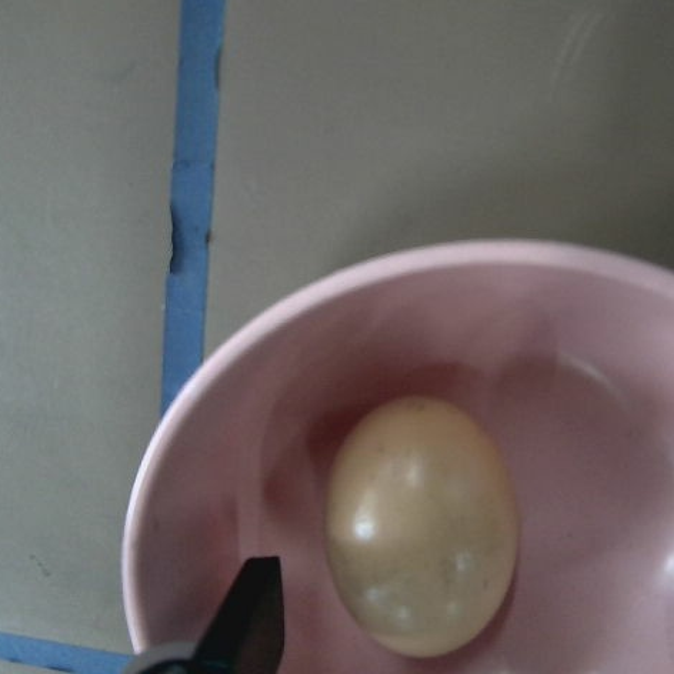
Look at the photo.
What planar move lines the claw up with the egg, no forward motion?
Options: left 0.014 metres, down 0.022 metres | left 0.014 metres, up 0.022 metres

left 0.014 metres, up 0.022 metres

